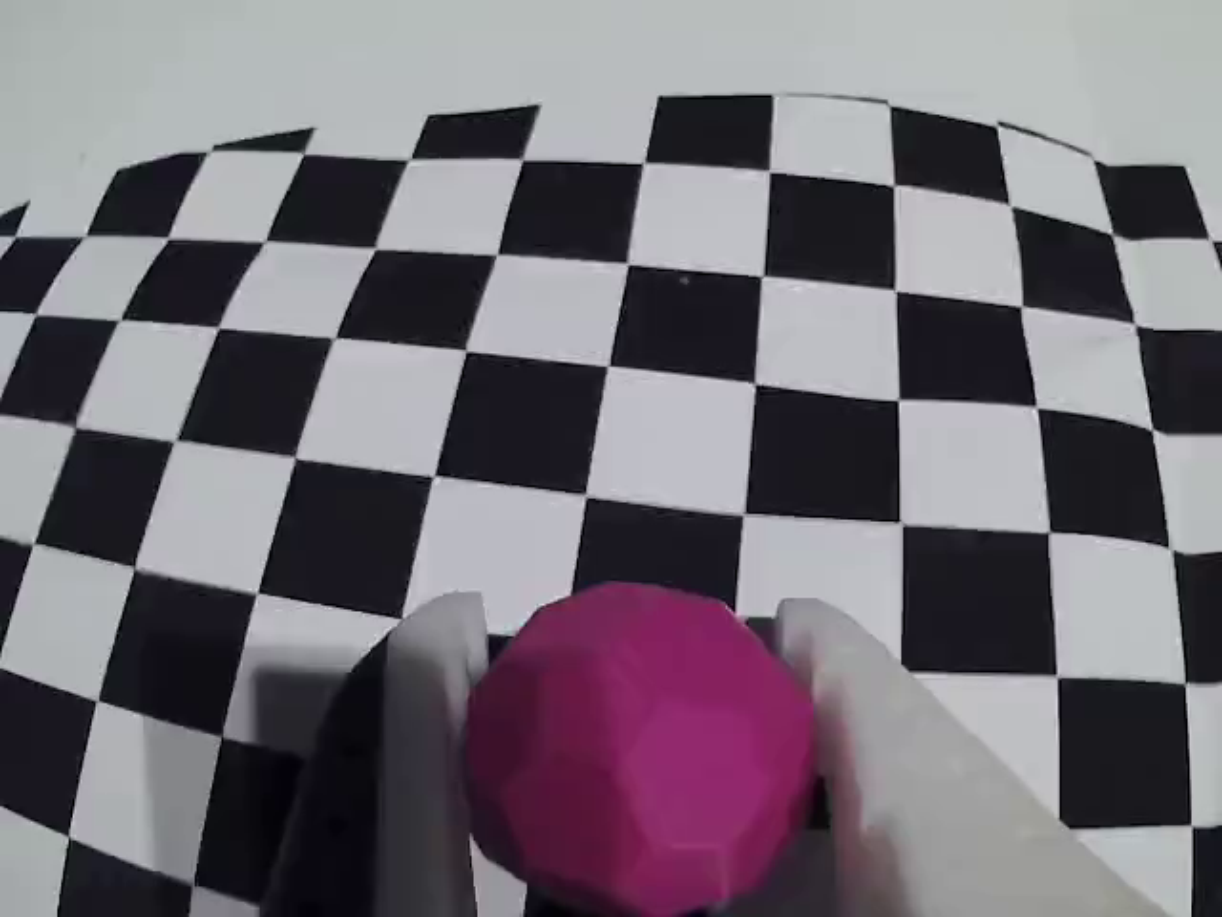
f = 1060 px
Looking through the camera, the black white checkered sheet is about 14.2 cm away.
